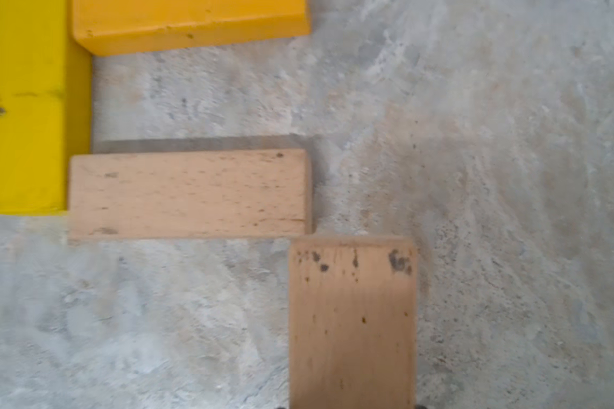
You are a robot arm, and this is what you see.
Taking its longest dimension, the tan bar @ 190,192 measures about 9.2cm.
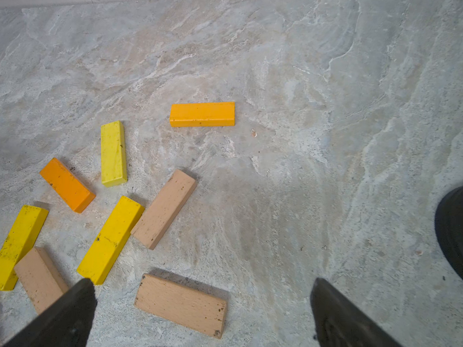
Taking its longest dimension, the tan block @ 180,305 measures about 8.9cm.
